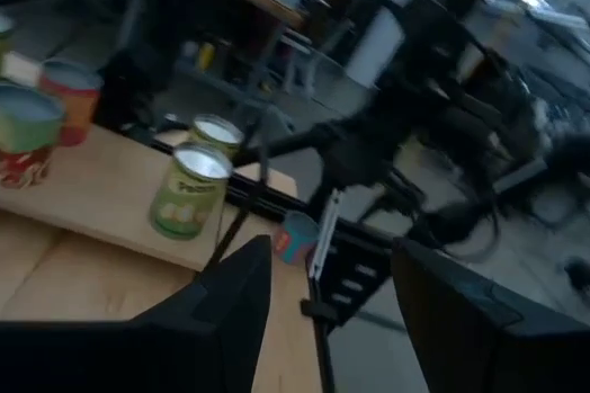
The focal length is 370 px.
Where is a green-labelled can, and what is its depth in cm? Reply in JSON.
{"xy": [214, 132], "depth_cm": 47.7}
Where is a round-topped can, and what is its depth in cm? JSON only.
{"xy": [24, 113], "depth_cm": 34.4}
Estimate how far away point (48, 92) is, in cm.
41.7
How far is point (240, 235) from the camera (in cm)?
57.8
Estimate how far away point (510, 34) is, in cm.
472.4
